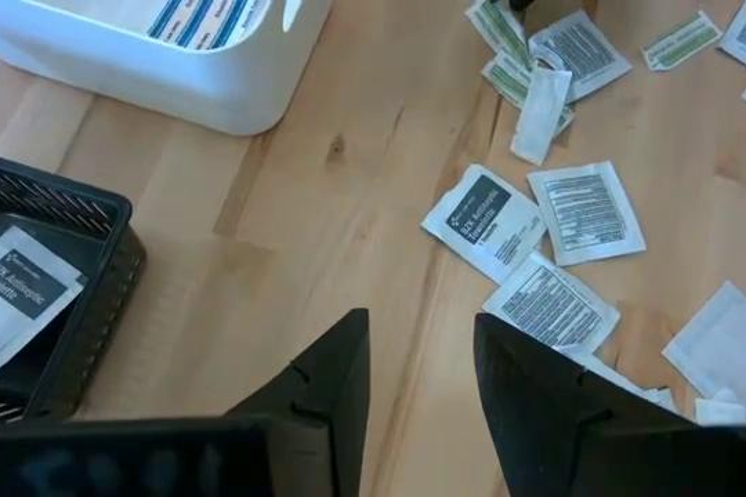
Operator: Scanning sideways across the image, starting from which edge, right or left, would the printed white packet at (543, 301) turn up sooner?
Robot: right
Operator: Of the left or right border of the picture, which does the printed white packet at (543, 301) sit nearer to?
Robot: right
